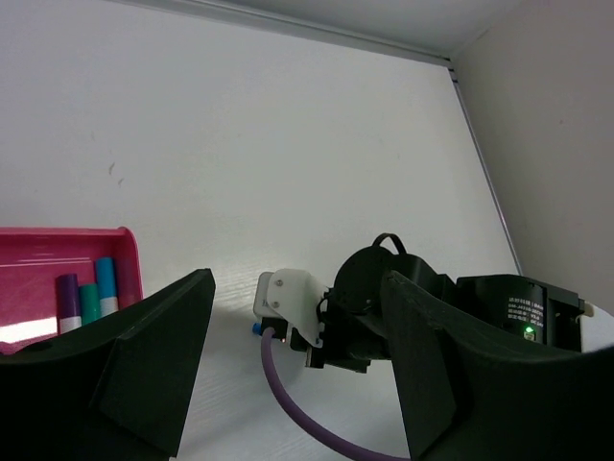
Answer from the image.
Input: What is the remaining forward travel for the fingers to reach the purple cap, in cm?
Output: 5.4
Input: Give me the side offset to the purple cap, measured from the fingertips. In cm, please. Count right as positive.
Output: -16.0
